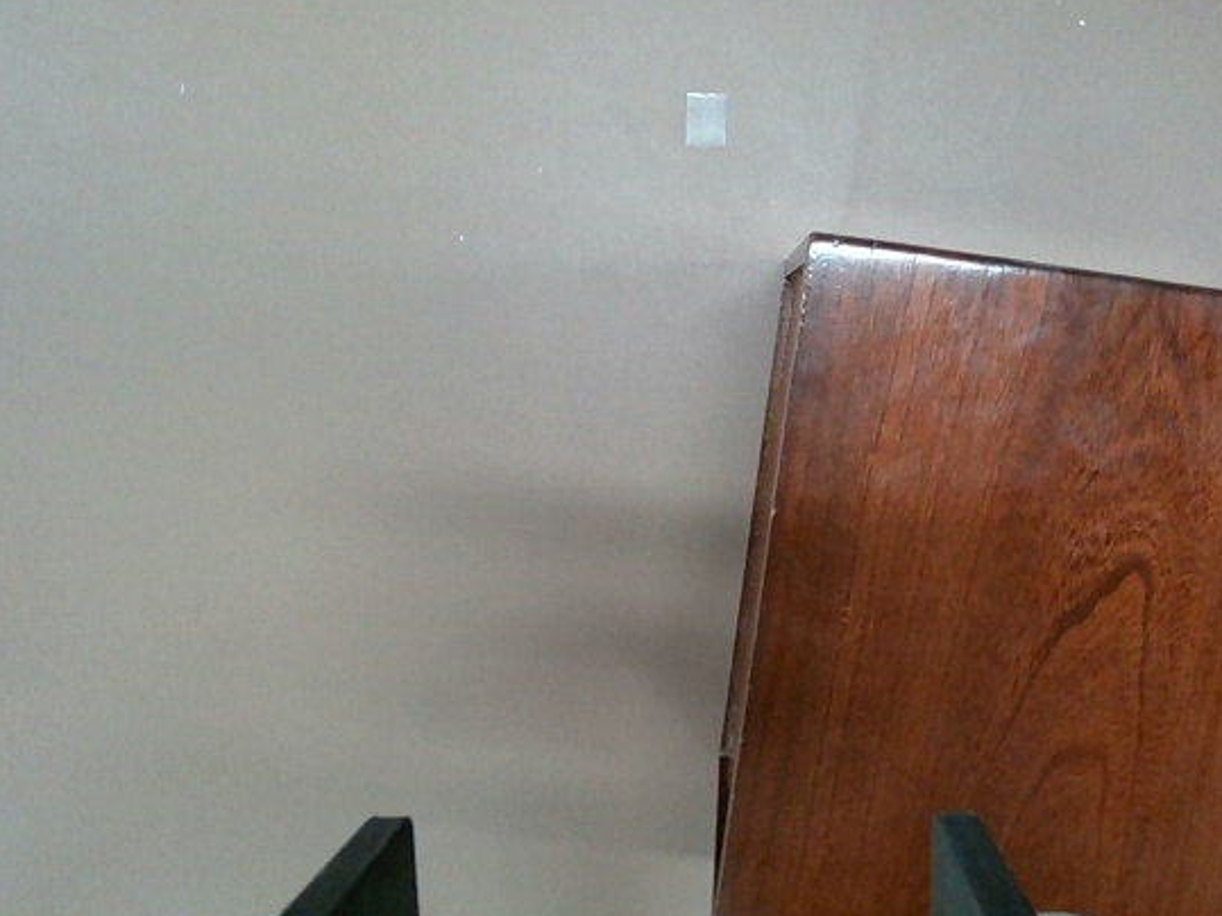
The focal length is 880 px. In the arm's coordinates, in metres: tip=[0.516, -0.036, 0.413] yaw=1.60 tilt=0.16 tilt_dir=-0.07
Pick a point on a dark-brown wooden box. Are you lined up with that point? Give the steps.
Dark-brown wooden box: pixel (1068, 506)
Going straight down, the gripper lands at: (723, 447)
Gap right in the image ≈ 0.148 m
Gap up in the image ≈ 0.009 m, after correcting for the viewing angle (in raw pixels, the point is below the landing spot)
Image right, in the arm's axes = (cos(yaw), sin(yaw)) = (cos(1.60), sin(1.60)) = (-0.029, 1.000)
Image up, in the arm's axes = (-sin(yaw), cos(yaw)) = (-1.000, -0.029)
Move = gap right * image right + gap up * image up = 0.148 * (-0.029, 1.000) + 0.009 * (-1.000, -0.029) = (-0.013, 0.148) m
Goal = tip + move = (0.516, -0.036) + (-0.013, 0.148) = (0.503, 0.112) m
Length of the move = sqrt((-0.013)^2 + 0.148^2) = 0.149 m
Lined up (within 0.02 m)? 0.149 >= 0.02, so no
